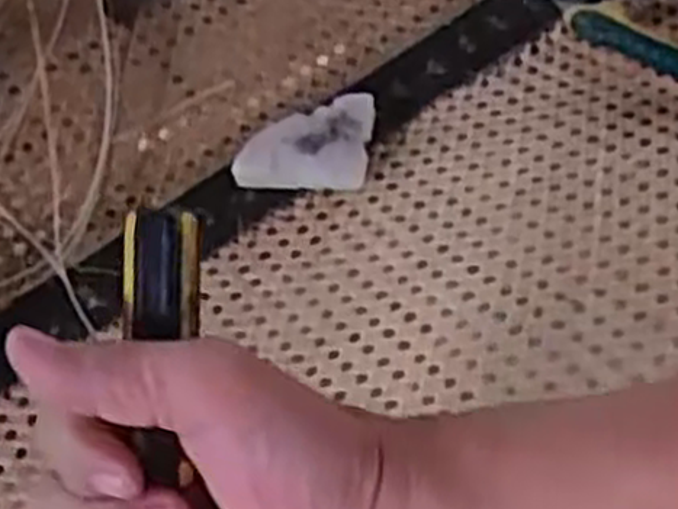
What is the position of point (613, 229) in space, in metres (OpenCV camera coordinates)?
(0.129, -0.012, 0.520)

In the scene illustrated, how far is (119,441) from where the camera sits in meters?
0.35

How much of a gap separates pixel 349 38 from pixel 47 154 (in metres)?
0.18

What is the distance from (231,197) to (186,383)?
297 millimetres

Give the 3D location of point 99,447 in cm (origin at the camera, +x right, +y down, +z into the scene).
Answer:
(-7.2, 5.8, 34.4)

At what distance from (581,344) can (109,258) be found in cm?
25.6

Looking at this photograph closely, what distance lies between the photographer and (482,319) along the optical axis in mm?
506

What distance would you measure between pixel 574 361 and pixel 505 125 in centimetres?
17.7

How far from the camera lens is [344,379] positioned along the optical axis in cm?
51.1

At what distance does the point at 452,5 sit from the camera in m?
0.66

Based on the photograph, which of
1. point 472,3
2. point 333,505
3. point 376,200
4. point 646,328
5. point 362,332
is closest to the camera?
point 333,505

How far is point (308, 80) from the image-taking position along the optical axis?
0.64m

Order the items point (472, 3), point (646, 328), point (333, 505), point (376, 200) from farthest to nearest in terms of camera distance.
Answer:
point (472, 3)
point (376, 200)
point (646, 328)
point (333, 505)

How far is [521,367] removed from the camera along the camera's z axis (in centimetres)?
47.7

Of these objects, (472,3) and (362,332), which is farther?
(472,3)

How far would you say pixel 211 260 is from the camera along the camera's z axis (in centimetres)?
59.5

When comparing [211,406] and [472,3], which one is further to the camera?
[472,3]

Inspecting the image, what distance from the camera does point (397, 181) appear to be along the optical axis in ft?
1.96

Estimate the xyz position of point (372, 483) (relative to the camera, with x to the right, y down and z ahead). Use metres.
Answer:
(0.010, 0.065, 0.322)

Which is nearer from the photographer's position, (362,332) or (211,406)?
(211,406)

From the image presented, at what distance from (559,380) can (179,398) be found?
0.19 metres

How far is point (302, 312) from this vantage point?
550mm

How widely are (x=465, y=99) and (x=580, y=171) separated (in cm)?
9.8
